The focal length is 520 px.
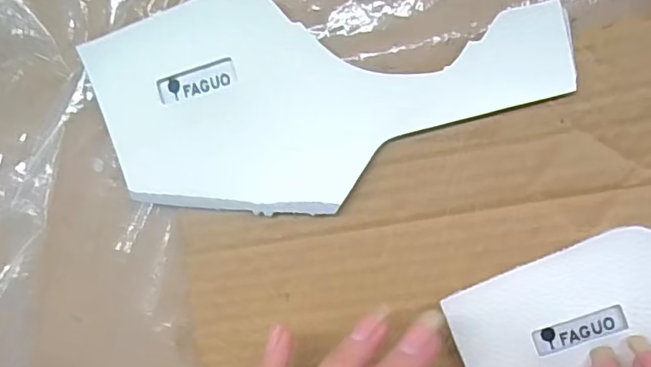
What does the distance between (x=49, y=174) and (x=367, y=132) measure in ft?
0.50

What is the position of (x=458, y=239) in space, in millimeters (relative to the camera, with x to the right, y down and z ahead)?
(54, 23, 209)

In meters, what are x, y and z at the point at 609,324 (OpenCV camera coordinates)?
(0.110, 0.054, 0.196)

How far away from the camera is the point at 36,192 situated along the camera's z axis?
0.25 meters

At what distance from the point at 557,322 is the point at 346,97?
0.12m

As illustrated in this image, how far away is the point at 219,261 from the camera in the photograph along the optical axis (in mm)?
228

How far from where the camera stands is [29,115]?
251mm

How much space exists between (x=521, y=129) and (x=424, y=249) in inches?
2.42

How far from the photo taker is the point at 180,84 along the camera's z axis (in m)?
0.23

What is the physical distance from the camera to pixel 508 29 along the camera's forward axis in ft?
0.67

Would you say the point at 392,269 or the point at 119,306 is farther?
the point at 119,306

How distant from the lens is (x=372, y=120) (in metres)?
0.21

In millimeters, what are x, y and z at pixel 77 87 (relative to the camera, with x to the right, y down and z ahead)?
(-109, -42, 235)

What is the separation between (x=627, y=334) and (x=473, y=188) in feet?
0.26

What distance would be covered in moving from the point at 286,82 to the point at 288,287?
0.09m

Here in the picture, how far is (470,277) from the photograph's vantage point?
20.7cm

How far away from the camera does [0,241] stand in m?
0.25

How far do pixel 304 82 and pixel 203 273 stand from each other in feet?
0.31

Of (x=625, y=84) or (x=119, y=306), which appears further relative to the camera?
(x=119, y=306)

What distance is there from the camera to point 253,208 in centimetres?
22.1

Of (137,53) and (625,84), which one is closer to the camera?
(625,84)
